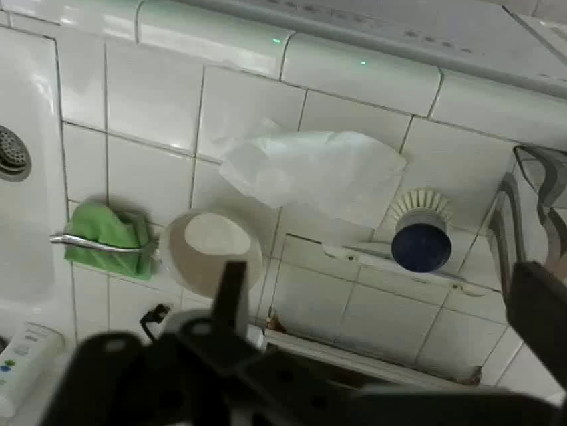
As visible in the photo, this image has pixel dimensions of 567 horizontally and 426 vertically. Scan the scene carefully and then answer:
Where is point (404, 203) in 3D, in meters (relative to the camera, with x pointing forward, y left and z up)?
(0.539, -0.133, 0.010)

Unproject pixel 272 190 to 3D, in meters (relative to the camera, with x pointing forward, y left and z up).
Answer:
(0.533, 0.012, 0.025)

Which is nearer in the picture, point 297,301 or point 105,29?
point 105,29

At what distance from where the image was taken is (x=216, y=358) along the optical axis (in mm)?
104

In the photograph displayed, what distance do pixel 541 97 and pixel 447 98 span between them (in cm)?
8.9

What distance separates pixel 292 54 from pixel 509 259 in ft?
0.94

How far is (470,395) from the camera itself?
95 millimetres

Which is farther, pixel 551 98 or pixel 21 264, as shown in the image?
pixel 21 264

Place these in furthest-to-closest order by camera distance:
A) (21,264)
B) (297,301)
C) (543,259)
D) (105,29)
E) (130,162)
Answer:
1. (21,264)
2. (297,301)
3. (130,162)
4. (105,29)
5. (543,259)

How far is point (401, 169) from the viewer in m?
0.52

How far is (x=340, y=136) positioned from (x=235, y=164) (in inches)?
4.33

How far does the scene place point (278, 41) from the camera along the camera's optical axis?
1.621 feet

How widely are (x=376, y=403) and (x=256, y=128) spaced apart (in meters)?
0.48

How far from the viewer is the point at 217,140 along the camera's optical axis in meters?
0.56

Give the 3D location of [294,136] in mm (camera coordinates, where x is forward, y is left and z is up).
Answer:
(467, -10, 72)

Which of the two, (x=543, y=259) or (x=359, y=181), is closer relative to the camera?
(x=543, y=259)

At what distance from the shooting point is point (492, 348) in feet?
2.07

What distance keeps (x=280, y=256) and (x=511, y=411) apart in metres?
0.54

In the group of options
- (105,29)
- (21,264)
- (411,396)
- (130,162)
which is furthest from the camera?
(21,264)

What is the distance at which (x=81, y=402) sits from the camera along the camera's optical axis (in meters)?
0.09

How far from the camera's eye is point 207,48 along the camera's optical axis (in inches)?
20.14

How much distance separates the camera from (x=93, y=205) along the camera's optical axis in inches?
24.97
